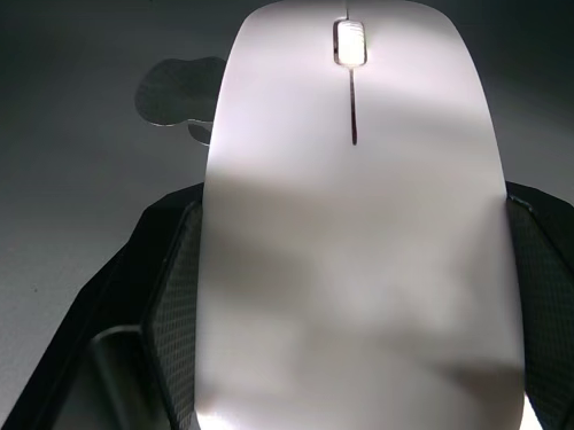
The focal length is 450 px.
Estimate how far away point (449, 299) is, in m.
0.07
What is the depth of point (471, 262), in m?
0.07
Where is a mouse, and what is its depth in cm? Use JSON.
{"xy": [357, 303], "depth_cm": 7.0}
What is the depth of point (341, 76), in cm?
8.9
